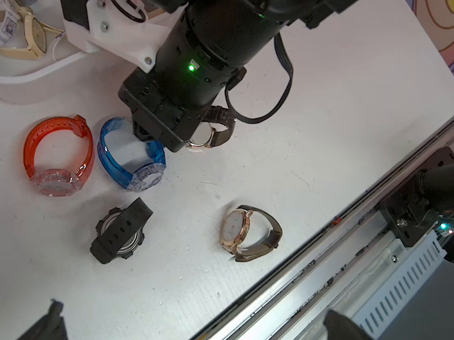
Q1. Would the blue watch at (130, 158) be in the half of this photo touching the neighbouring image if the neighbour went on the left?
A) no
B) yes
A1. B

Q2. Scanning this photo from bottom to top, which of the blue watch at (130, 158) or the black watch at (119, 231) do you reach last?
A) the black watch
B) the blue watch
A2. B

